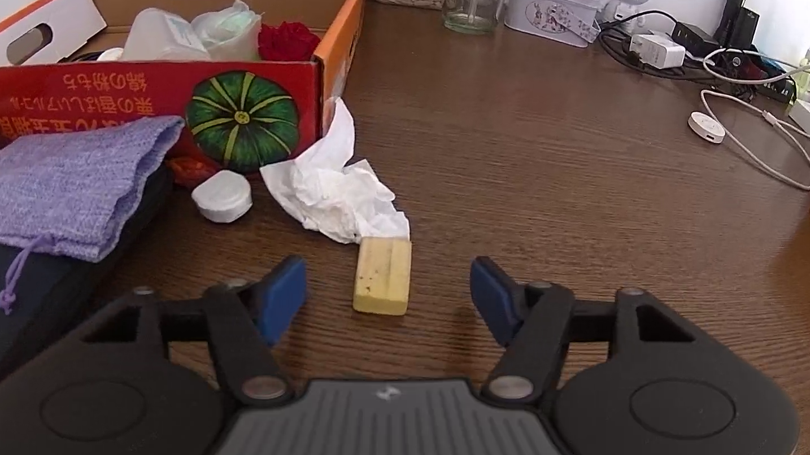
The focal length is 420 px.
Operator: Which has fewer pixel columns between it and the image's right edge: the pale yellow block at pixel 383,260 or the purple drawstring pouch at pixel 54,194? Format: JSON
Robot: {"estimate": "the pale yellow block"}
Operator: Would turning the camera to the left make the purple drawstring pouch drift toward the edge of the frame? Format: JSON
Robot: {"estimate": "no"}
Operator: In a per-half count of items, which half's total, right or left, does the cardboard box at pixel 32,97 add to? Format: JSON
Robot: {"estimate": "left"}
